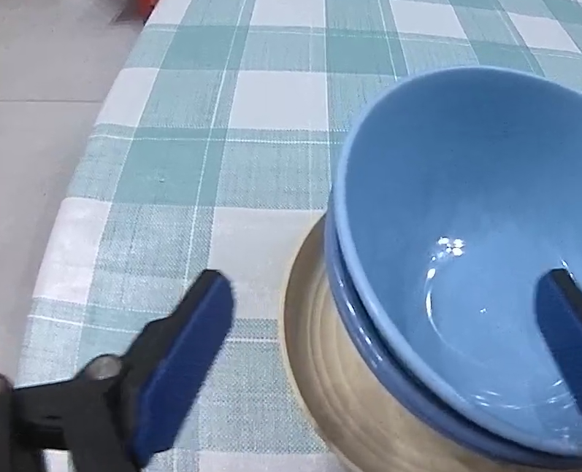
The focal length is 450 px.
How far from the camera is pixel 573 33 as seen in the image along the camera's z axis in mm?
424

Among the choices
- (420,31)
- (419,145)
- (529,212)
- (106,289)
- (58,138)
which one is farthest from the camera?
(58,138)

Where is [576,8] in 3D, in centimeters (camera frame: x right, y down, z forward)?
(38.7, -30.7, 46.5)

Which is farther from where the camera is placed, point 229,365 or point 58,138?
point 58,138

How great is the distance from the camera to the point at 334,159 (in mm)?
310

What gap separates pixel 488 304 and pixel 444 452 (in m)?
0.074

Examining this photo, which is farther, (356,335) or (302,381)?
(302,381)

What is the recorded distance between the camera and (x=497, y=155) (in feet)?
0.624

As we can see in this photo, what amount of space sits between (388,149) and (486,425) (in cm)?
10.7

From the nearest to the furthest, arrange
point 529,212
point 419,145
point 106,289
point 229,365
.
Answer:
point 419,145 → point 529,212 → point 229,365 → point 106,289

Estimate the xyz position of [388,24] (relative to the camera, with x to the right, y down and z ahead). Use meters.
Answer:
(0.095, -0.215, 0.411)

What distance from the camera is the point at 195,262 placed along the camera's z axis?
0.870ft

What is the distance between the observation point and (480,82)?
173 mm

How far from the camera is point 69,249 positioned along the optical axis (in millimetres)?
267

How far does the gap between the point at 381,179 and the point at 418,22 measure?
335mm

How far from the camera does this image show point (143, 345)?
86 mm

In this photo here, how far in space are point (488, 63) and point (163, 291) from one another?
353 millimetres

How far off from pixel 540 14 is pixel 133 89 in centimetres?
48.0

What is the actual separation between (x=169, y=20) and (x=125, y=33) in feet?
2.990

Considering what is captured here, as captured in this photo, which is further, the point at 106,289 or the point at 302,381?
the point at 106,289

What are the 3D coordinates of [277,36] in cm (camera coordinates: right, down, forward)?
(-1.8, -18.7, 39.6)

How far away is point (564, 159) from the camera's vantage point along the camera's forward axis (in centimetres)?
18.3

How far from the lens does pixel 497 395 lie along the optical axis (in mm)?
165
